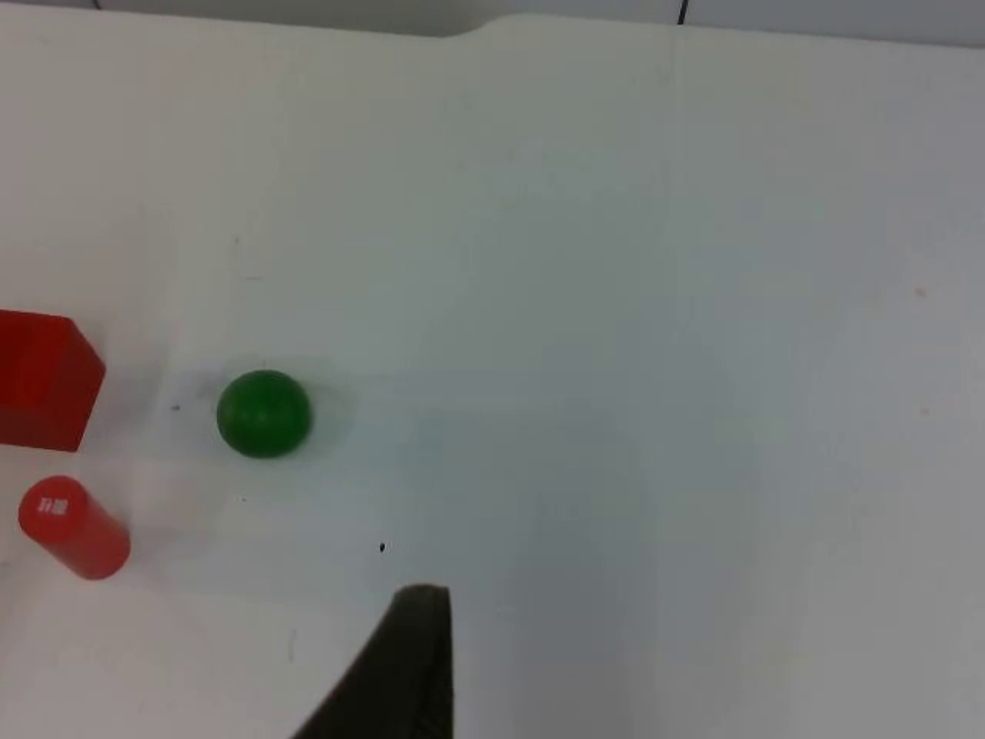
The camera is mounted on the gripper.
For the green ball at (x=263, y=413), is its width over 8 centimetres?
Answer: no
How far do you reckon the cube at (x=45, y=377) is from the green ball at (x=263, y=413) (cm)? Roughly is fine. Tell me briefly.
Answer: From the cube at (x=45, y=377) to the green ball at (x=263, y=413) it is 10 centimetres.
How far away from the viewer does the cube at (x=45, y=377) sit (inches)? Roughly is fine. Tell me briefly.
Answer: Along the camera's viewing axis, the cube at (x=45, y=377) is 17 inches out.
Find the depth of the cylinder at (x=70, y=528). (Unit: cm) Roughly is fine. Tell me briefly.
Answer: The distance between the lens and the cylinder at (x=70, y=528) is 39 centimetres.
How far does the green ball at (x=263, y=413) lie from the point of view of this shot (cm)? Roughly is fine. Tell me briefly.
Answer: The distance between the lens and the green ball at (x=263, y=413) is 44 centimetres.
